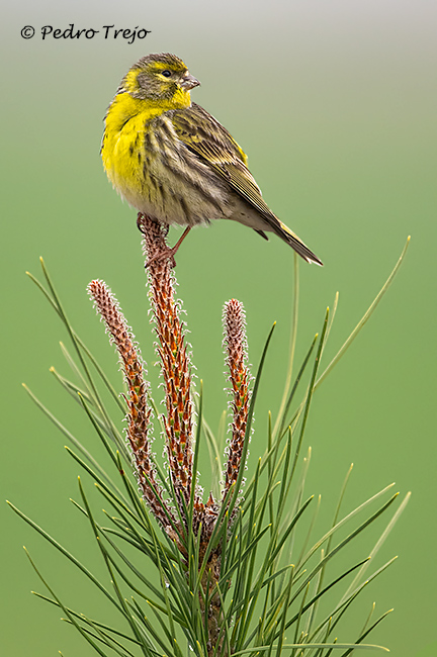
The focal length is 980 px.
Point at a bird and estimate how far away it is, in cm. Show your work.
Pixel: (180, 156)
Edges: (117, 89), (316, 263)
Apparent size = √((316 − 117)² + (263 − 89)²) = 264 px
True size ≈ 10.2 cm
Distance from the camera = focal length × true size / apparent size = 980 × 10.2 / 264 = 37.9 cm
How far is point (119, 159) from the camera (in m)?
0.357
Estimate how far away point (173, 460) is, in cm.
25.9
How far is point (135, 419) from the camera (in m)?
0.257
